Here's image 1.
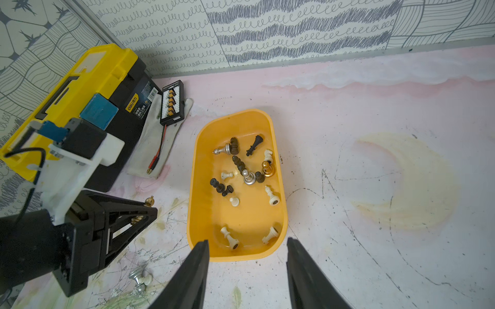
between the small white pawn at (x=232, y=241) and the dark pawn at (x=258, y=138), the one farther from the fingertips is the dark pawn.
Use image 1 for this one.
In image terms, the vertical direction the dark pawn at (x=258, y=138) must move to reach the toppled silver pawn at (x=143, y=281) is down.
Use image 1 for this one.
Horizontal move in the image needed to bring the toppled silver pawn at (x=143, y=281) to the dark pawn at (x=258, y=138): right.
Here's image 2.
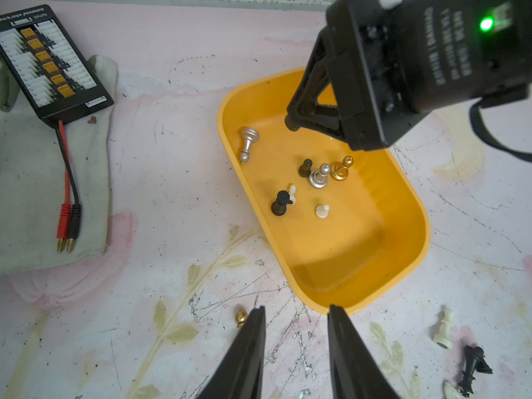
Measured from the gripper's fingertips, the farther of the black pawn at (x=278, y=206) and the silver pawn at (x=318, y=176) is the silver pawn.
